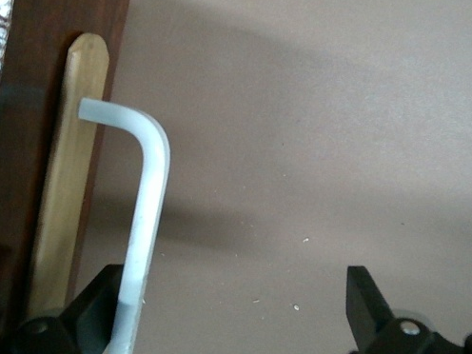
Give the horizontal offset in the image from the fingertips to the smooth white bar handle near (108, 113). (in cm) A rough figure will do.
4 cm left
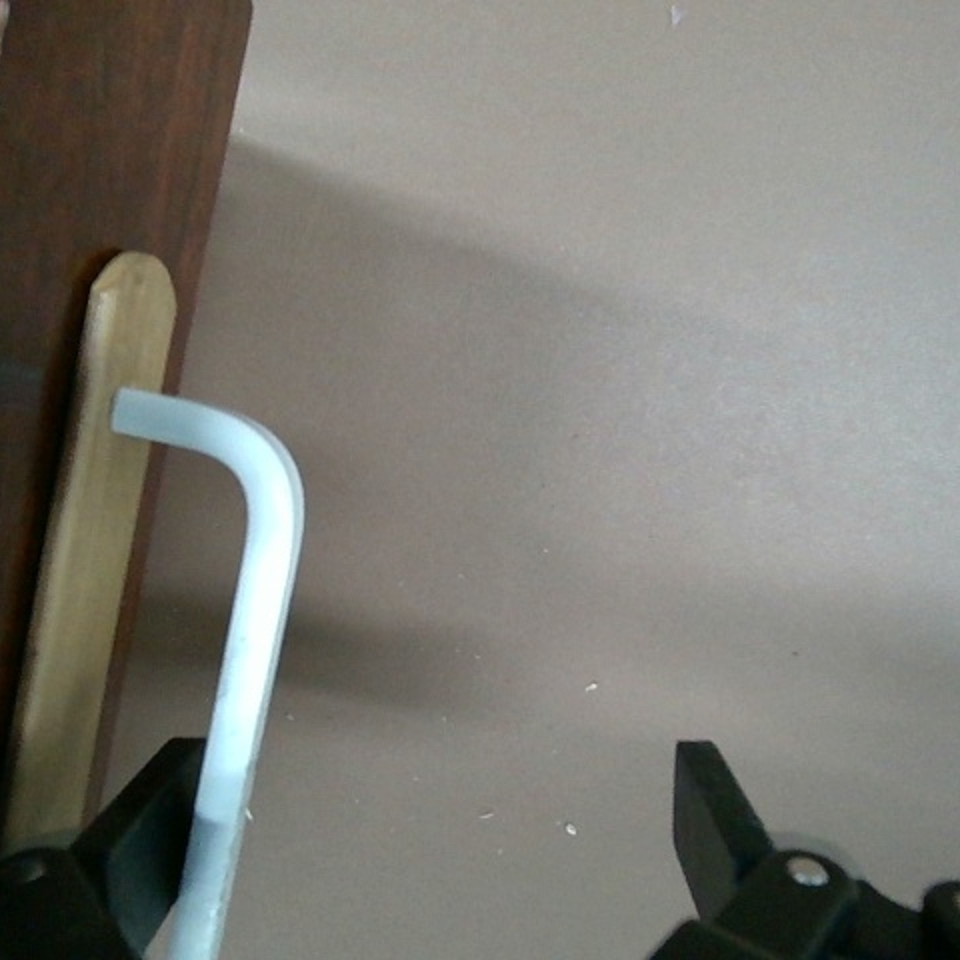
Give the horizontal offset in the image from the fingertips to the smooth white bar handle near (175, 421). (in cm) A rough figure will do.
4 cm left
